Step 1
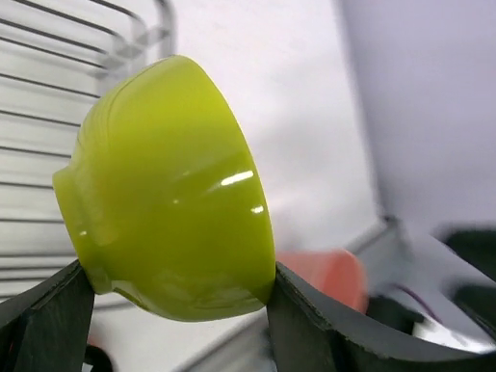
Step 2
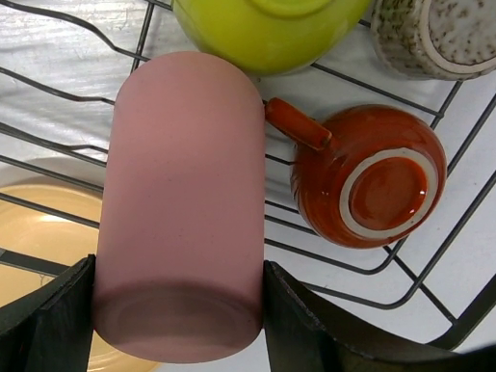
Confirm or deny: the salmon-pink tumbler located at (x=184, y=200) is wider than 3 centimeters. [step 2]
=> Yes
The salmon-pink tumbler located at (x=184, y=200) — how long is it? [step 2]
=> The longest visible dimension of the salmon-pink tumbler located at (x=184, y=200) is 12.5 centimeters.
